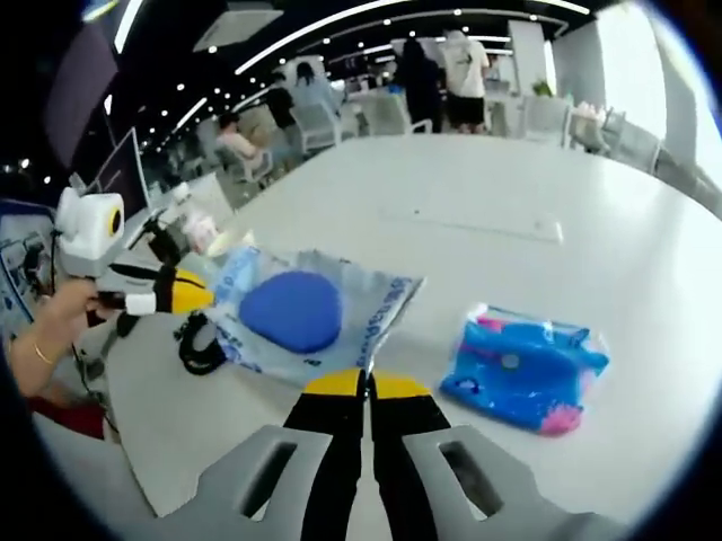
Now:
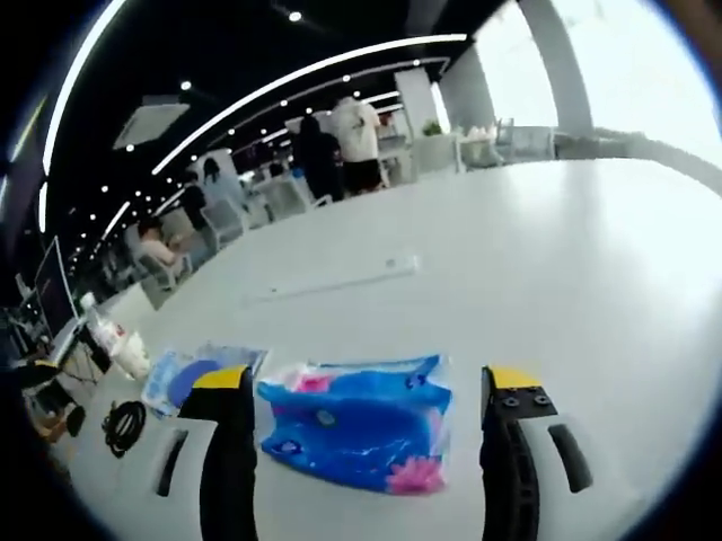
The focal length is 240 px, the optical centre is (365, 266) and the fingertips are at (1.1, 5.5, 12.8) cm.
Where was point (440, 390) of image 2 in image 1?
[602, 356]
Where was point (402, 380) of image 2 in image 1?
[565, 340]
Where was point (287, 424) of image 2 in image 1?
[469, 363]
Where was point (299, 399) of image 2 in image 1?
[497, 341]
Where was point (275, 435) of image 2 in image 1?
[457, 373]
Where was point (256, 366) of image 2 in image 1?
[407, 295]
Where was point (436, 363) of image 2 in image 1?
[587, 334]
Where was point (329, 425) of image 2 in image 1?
[512, 368]
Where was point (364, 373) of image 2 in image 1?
[534, 326]
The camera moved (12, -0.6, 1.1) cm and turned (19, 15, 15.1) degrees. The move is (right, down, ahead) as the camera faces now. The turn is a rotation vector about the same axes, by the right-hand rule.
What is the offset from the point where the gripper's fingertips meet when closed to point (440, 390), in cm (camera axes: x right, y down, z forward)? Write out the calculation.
In image 1: (602, 356)
Lens distortion: too large to triangulate
Depth by eye ≈ 11.1 cm
Right of the camera ≈ 4.0 cm
Down from the camera ≈ 6.6 cm
Offset = (right, down, depth) - fingertips = (4.0, 6.6, 11.1) - (1.1, 5.5, 12.8) = (2.9, 1.1, -1.7) cm
Between the fingers? maybe
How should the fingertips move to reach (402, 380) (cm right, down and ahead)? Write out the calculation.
In image 1: (565, 340)
Lens distortion: too large to triangulate
Depth by eye ≈ 15.4 cm
Right of the camera ≈ 2.6 cm
Down from the camera ≈ 8.1 cm
Offset = (right, down, depth) - fingertips = (2.6, 8.1, 15.4) - (1.1, 5.5, 12.8) = (1.5, 2.6, 2.6) cm
Between the fingers? no
